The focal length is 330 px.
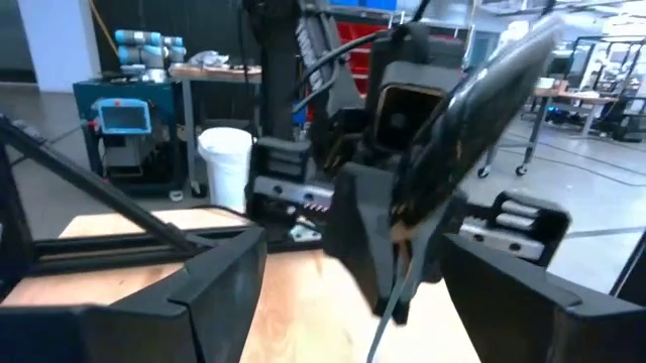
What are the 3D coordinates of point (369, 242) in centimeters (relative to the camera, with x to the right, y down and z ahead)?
(1.9, 2.6, 14.3)

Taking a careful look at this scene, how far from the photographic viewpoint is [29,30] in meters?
4.616

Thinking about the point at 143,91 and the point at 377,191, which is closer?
the point at 377,191

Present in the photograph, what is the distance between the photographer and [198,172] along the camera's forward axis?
2.650 m

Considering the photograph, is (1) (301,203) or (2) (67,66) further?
(2) (67,66)

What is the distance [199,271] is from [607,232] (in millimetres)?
3354

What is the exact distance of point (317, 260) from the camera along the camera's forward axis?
55.0cm

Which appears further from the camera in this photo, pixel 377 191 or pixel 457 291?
pixel 377 191

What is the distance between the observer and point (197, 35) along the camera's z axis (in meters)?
3.522

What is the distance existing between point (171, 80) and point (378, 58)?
2472 mm

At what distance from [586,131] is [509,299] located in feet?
21.897

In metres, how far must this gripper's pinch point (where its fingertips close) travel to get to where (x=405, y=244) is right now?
0.045

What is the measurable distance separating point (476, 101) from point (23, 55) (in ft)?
22.219

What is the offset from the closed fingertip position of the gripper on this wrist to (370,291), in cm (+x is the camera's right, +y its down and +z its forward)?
(0.8, 2.5, 2.2)

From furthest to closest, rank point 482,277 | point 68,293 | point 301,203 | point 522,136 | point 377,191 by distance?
point 522,136 → point 68,293 → point 301,203 → point 377,191 → point 482,277

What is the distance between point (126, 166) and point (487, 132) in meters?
2.794

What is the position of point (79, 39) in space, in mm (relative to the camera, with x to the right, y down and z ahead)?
(-3629, -2117, 4752)

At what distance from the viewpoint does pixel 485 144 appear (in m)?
0.101

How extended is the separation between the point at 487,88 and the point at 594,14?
6414 millimetres

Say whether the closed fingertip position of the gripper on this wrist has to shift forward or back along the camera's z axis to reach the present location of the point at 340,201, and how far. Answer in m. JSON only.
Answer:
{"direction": "forward", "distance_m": 0.068}

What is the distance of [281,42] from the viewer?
0.378m

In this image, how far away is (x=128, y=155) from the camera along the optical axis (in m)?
2.398

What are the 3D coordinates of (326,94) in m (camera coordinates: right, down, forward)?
(0.001, -0.091, 0.334)

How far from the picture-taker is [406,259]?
0.469 ft

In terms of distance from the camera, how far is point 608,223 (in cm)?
268.0

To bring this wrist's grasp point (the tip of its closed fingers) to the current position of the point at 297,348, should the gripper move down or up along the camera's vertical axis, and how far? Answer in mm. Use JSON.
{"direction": "down", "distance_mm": 178}

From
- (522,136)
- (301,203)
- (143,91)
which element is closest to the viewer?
(301,203)
